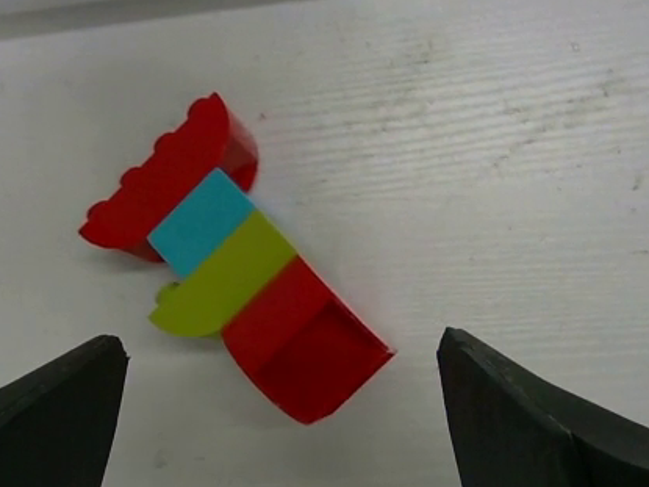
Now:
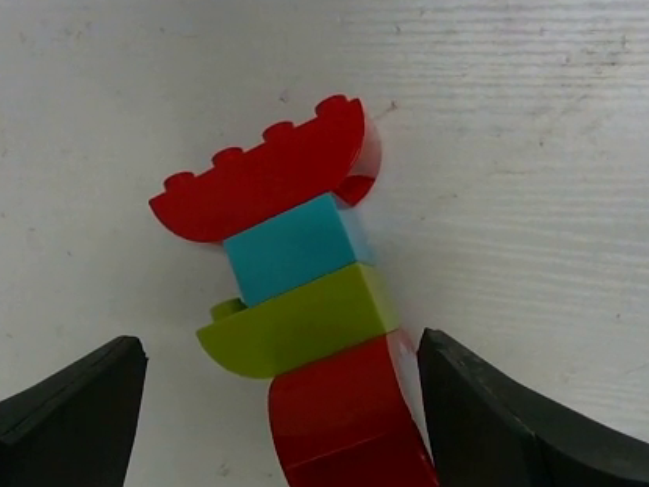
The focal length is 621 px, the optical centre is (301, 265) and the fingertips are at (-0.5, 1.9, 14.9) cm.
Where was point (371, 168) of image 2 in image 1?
[251, 161]
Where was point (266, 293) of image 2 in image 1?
[194, 262]
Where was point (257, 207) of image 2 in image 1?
[164, 201]
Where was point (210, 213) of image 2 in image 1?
[128, 222]
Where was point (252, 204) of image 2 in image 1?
[154, 198]
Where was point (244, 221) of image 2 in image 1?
[157, 216]
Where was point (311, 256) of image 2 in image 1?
[220, 217]
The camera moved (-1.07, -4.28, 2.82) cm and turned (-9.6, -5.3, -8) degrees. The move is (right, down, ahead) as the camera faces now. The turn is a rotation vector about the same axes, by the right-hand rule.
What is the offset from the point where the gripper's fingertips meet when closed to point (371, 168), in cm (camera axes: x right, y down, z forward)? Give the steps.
Match in image 1: (251, 161)
Lens distortion: small
Without the rotation = (251, 161) rotated by (9.6, 5.3, 8) degrees = (331, 48)
Disparity in y = 48 - 168 = -120 px
Pixels from centre = 48 - 265 = -217 px
Depth = (focal length * move down - pixels from centre * move ahead) / disparity = (621 * (-4.28) - (-217) * 2.82) / (-120) = (-2657.88 - (-611.94)) / (-120) = -2045.94 / (-120) = 17.0 cm
Right of the camera = (x - centre x) * depth / focal length = (371 - 301) * 17.0 / 621 = 1.9 cm
Down from the camera = (y - centre y) * depth / focal length = (168 - 265) * 17.0 / 621 = -2.7 cm
From the fingertips = (right, down, depth) - fingertips = (1.9, -2.7, 17.0) - (-0.5, 1.9, 14.9) = (2.4, -4.6, 2.1) cm
Would closing now pinch that exact spot? no
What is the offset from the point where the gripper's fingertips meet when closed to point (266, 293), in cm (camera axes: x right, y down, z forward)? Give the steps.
Match in image 1: (194, 262)
Lens distortion: small
Without the rotation = (194, 262) rotated by (9.6, 5.3, 8) degrees = (260, 147)
Disparity in y = 147 - 293 = -146 px
Pixels from centre = 147 - 265 = -118 px
Depth = (focal length * move down - pixels from centre * move ahead) / disparity = (621 * (-4.28) - (-118) * 2.82) / (-146) = (-2657.88 - (-332.76)) / (-146) = -2325.12 / (-146) = 15.9 cm
Right of the camera = (x - centre x) * depth / focal length = (266 - 301) * 15.9 / 621 = -0.9 cm
Down from the camera = (y - centre y) * depth / focal length = (293 - 265) * 15.9 / 621 = 0.7 cm
From the fingertips = (right, down, depth) - fingertips = (-0.9, 0.7, 15.9) - (-0.5, 1.9, 14.9) = (-0.4, -1.2, 1.0) cm
Would closing now pinch that exact spot? no
